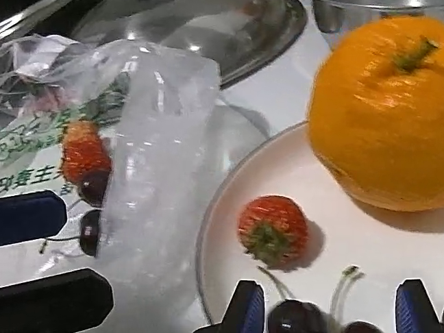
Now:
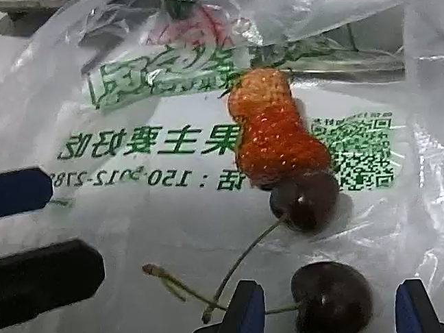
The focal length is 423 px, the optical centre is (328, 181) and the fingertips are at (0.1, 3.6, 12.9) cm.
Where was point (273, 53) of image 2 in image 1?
[91, 111]
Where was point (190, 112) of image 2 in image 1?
[50, 156]
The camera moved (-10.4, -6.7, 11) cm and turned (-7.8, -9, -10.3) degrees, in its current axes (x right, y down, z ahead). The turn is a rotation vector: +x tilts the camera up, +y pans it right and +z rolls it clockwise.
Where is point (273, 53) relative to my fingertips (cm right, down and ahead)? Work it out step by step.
In image 1: (91, 111)
Lens distortion: too large to triangulate
Depth ~ 22.1 cm
Right of the camera ~ -3.0 cm
Down from the camera ~ -6.9 cm
From the fingertips = (right, down, depth) - fingertips = (-3.0, -6.9, 22.1) - (0.1, 3.6, 12.9) = (-3.1, -10.5, 9.2) cm
If I closed now, would that point be between the fingertips? no
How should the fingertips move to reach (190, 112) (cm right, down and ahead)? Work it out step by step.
In image 1: (50, 156)
Lens distortion: too large to triangulate
Depth ~ 23.2 cm
Right of the camera ~ -7.9 cm
Down from the camera ~ -4.0 cm
From the fingertips = (right, down, depth) - fingertips = (-7.9, -4.0, 23.2) - (0.1, 3.6, 12.9) = (-8.0, -7.6, 10.3) cm
If I closed now, would that point be between the fingertips? no
